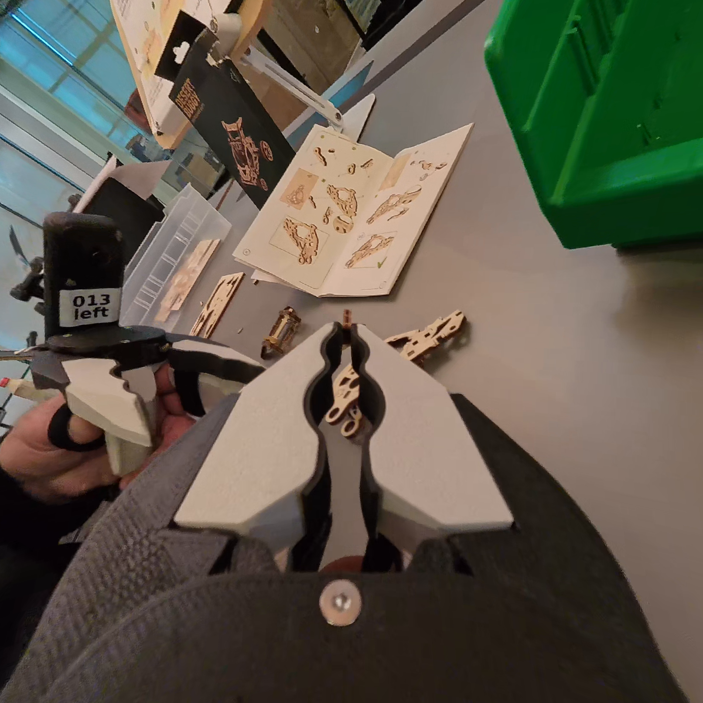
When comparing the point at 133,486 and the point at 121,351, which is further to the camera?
the point at 121,351

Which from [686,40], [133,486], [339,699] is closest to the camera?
[339,699]

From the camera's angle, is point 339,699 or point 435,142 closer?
point 339,699

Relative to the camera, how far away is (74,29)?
453.4cm

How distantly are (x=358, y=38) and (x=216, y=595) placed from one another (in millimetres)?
4872

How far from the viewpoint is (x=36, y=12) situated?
4.285 metres

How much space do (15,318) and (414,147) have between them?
540.9 centimetres

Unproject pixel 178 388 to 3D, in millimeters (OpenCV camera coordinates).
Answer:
(-130, 28, 260)

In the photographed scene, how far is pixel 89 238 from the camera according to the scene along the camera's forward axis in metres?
0.233

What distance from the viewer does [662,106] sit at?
0.175 metres

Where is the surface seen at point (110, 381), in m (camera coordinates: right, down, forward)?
(-0.129, 0.016, 0.186)

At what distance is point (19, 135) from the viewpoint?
13.420 feet

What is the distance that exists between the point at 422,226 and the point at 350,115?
35.3cm

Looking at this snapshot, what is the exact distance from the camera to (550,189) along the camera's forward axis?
0.127m

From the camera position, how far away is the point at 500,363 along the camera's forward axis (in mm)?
169

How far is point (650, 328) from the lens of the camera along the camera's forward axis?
5.31 inches

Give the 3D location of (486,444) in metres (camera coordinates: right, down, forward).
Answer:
(0.031, 0.021, 0.080)

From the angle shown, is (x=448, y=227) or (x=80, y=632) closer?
(x=80, y=632)

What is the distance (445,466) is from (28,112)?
591.0 cm

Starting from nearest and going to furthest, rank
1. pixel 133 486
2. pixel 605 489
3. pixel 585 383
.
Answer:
pixel 133 486 < pixel 605 489 < pixel 585 383

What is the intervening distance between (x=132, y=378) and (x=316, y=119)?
61.3 cm

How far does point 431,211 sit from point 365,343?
187 mm

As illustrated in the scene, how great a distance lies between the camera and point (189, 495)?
6.7cm
